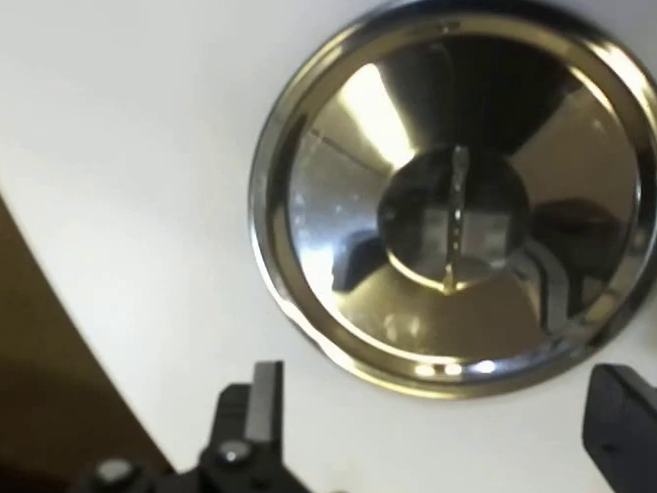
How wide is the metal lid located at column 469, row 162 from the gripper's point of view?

4.0 in

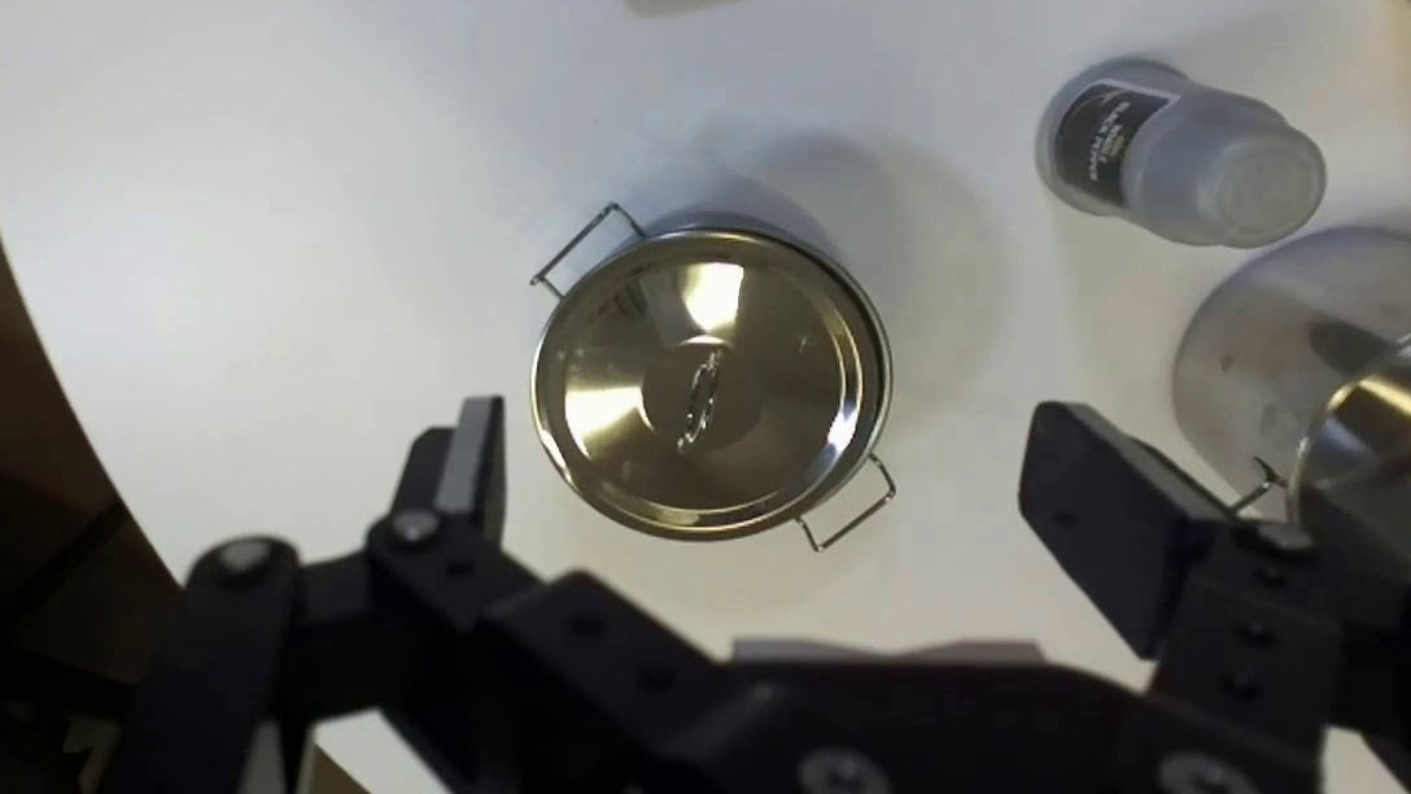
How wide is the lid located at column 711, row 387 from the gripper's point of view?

4.1 in

